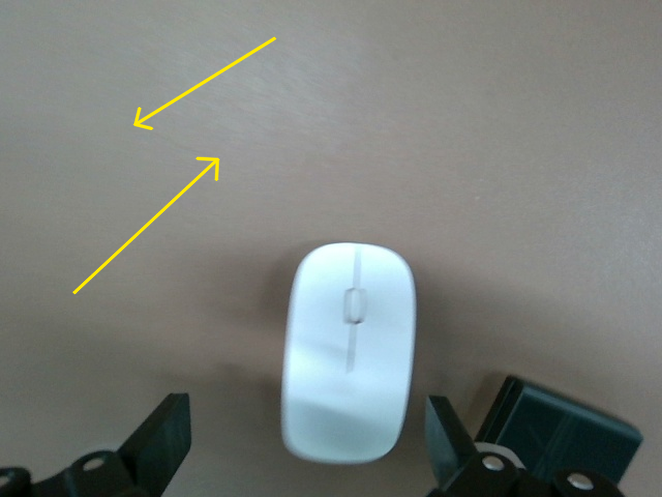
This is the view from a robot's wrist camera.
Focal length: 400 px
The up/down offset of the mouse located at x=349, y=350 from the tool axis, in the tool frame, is 1.6 centimeters up.
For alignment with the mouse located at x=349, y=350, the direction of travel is right.
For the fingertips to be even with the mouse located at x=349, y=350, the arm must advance 2.1 centimeters.
